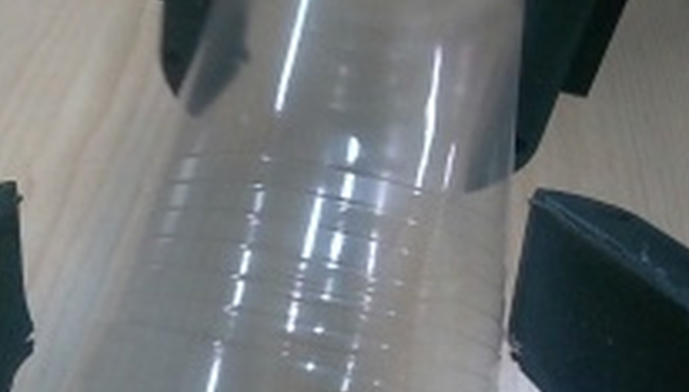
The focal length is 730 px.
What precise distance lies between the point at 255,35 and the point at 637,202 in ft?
0.596

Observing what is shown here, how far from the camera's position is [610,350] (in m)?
0.086

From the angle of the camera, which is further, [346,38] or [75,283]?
[75,283]

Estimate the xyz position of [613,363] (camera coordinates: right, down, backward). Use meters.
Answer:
(0.029, 0.018, -0.086)

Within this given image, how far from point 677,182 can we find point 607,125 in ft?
0.100

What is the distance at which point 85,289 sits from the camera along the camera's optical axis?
223 millimetres

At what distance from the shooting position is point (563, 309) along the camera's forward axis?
0.309 feet

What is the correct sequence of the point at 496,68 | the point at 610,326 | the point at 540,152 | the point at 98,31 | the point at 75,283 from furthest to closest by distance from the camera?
the point at 98,31
the point at 540,152
the point at 75,283
the point at 496,68
the point at 610,326

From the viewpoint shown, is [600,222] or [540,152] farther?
[540,152]

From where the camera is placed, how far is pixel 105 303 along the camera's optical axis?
0.220 m

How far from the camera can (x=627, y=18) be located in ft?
1.017

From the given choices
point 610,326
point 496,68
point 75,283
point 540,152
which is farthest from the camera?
point 540,152

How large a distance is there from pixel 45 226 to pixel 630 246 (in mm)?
203

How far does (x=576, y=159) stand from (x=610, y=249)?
181 mm

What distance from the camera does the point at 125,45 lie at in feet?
0.992

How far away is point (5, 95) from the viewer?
0.283 m

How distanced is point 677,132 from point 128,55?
8.12 inches

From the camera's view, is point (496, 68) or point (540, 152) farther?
point (540, 152)

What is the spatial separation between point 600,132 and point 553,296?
0.187 metres

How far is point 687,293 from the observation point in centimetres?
7.9

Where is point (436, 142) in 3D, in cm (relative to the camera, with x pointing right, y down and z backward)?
(1.2, -0.7, -10.6)

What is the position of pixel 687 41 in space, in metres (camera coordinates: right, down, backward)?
(0.125, -0.057, -0.301)

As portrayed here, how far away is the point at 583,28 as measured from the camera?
4.42 inches
